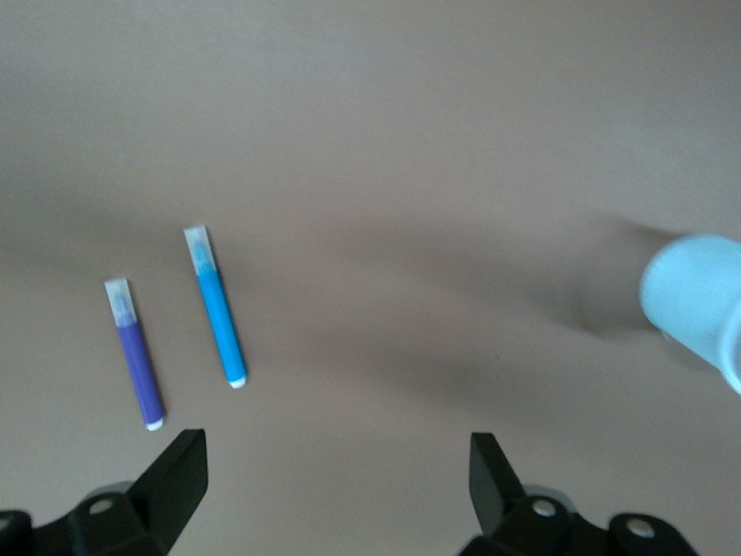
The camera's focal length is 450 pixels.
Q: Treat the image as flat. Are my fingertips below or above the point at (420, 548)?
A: above
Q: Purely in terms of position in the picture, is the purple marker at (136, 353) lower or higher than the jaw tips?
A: higher
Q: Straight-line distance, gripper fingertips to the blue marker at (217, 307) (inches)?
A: 8.5 in
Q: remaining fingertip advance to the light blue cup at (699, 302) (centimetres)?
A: 11.7 cm
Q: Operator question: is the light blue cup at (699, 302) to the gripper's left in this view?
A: no
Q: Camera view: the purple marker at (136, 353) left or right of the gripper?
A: left
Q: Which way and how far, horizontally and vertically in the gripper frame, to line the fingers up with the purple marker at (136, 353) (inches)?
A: 7.0 in left / 0.9 in down
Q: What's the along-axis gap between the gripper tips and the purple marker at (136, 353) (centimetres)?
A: 19.3 cm
